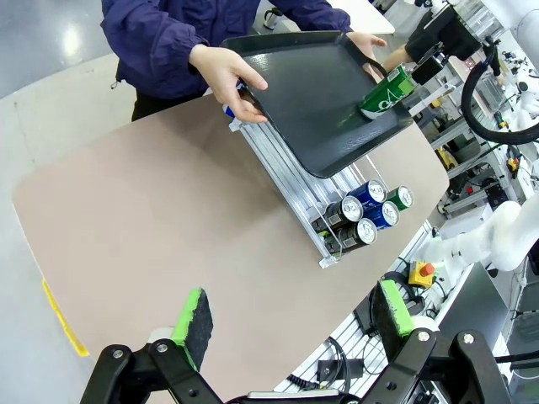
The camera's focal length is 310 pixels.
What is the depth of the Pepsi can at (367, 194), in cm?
63.3
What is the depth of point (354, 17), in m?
1.166
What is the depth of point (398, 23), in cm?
313.6
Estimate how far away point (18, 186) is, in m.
0.429
